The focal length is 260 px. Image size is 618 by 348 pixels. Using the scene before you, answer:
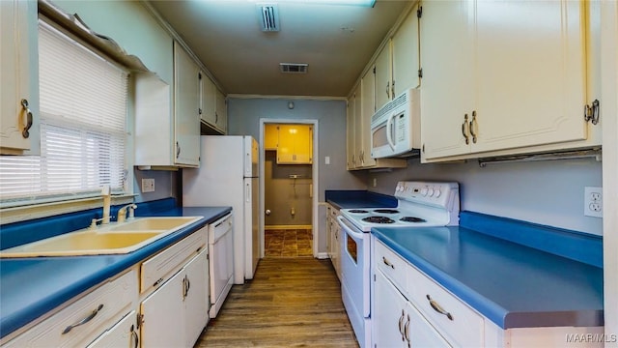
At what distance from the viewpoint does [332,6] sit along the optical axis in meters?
1.71

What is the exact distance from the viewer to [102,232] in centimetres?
145

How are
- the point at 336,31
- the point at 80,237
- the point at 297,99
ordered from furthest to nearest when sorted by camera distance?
the point at 297,99
the point at 336,31
the point at 80,237

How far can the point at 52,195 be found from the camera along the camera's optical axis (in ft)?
4.40

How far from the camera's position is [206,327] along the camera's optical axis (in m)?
2.00

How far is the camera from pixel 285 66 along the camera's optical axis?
8.63 ft

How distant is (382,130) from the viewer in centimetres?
206

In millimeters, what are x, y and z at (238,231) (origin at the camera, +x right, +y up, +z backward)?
(-774, -626, -2793)

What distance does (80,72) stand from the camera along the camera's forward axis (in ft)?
5.02

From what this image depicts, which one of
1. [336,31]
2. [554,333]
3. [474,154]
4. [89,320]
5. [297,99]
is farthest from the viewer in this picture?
[297,99]

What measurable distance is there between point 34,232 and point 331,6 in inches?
81.2

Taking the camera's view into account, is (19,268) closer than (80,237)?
Yes

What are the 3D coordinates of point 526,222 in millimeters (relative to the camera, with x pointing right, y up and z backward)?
(975, -218, -1147)

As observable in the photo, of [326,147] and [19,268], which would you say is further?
[326,147]

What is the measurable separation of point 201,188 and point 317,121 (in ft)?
6.03

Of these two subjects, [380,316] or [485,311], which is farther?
[380,316]

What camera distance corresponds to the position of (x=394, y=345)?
1.24m

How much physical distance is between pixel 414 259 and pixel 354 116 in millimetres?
2468

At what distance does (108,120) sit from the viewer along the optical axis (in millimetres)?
1771

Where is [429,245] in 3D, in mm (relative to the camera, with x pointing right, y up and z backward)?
(543, -321, -1157)

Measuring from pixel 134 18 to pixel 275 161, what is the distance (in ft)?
14.2

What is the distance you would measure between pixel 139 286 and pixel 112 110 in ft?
4.39

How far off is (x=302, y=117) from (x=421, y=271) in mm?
2989
